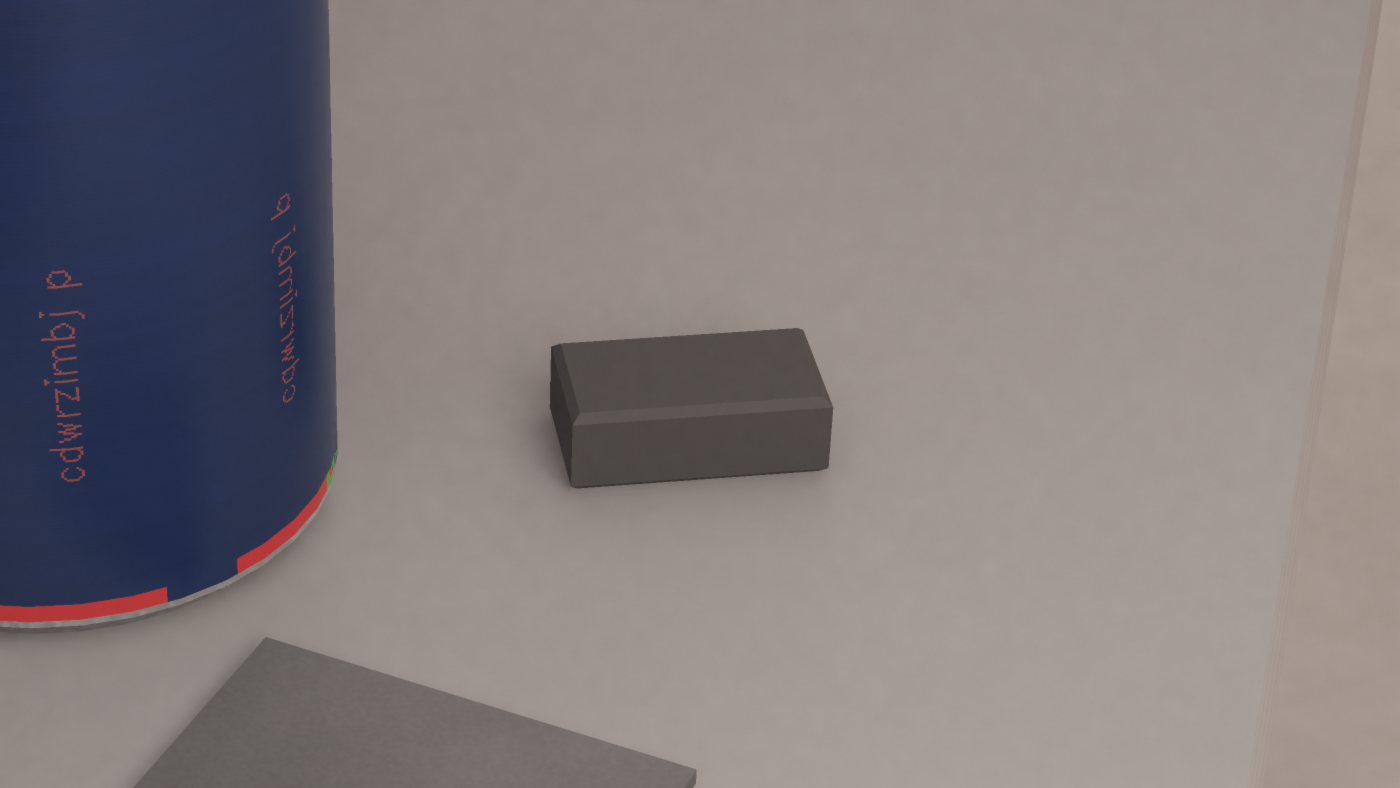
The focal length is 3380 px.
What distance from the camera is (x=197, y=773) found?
1.324ft

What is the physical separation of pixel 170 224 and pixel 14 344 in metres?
0.023

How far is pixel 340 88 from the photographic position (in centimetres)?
55.0

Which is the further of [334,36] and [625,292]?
[334,36]

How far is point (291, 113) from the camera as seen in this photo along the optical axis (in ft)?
1.336

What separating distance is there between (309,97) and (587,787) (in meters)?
0.090

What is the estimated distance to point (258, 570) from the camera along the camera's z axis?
441mm

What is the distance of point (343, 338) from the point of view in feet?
1.601

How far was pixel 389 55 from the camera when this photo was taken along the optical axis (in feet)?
1.837

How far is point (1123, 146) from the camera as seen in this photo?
1.788 feet

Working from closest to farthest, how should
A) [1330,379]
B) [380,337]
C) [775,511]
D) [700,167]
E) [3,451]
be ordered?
[3,451], [775,511], [380,337], [700,167], [1330,379]

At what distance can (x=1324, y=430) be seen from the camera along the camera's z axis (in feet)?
5.233

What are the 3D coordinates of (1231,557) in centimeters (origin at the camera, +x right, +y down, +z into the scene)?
(7.1, 2.2, 45.3)

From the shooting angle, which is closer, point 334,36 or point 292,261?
point 292,261

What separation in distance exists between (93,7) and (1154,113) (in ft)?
0.746

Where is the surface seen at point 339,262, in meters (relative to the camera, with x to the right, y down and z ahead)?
(-0.054, -0.020, 0.505)

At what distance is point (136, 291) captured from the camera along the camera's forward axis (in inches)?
15.74

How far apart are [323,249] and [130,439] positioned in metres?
0.037

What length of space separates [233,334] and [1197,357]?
15.3 cm

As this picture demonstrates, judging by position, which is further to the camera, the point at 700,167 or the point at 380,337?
the point at 700,167

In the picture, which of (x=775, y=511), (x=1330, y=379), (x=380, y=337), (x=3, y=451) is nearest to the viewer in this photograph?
(x=3, y=451)

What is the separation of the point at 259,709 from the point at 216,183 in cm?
6.5

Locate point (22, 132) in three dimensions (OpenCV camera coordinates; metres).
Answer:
(-0.077, -0.030, 0.384)
